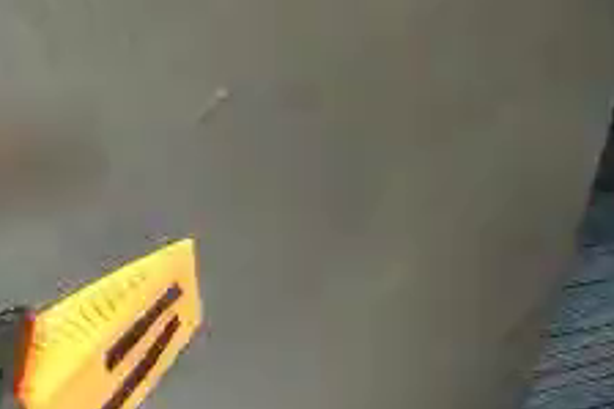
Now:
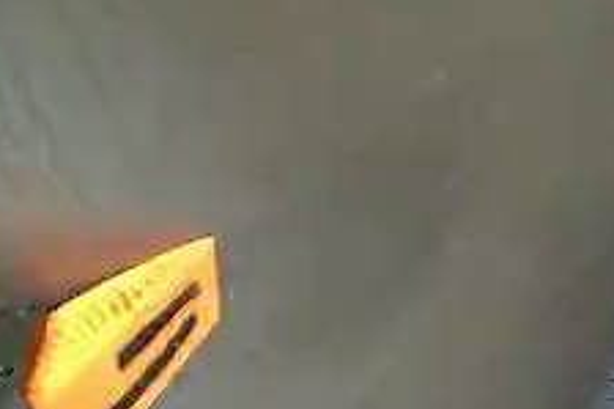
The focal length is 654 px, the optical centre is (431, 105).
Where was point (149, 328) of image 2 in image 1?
moved
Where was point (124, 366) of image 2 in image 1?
moved
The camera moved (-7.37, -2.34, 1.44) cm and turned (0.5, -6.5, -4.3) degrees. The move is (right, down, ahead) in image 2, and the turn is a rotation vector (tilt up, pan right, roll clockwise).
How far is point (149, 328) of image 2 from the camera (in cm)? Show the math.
In image 1: it moved, so can't triangulate
Depth ≈ 15.6 cm
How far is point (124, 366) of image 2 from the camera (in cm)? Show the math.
In image 1: it moved, so can't triangulate
Depth ≈ 15.0 cm
